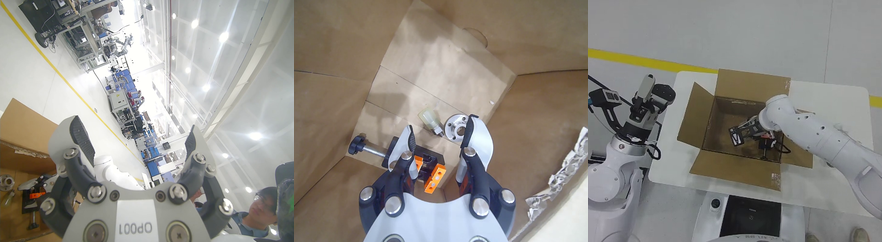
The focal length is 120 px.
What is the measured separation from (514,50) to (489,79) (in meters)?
0.06

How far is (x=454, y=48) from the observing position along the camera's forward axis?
19.2 centimetres

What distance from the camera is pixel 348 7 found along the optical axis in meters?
0.07

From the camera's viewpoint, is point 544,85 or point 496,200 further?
point 544,85

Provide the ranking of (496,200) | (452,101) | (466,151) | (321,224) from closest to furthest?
(496,200) < (466,151) < (321,224) < (452,101)

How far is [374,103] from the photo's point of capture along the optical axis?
195mm

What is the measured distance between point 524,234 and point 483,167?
106mm

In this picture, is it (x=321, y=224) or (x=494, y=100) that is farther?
(x=494, y=100)

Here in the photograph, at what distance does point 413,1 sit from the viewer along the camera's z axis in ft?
0.53

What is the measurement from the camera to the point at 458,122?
0.23 meters

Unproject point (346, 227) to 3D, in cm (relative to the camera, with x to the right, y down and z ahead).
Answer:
(-10.9, 12.4, 12.1)

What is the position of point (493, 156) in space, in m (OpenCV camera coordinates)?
(0.085, 0.061, 0.192)

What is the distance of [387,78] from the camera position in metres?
0.19

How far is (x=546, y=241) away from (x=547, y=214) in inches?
1.10

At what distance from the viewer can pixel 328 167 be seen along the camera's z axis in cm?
16.1

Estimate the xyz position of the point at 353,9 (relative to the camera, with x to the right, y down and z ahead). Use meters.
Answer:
(-0.063, -0.081, 0.074)

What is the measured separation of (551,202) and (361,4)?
9.41 inches

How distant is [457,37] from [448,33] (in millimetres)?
18

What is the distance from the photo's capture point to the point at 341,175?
172mm

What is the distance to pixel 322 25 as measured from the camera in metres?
0.06

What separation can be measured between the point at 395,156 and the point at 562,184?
0.16 meters

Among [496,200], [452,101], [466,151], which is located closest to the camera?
[496,200]

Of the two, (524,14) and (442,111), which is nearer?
(524,14)
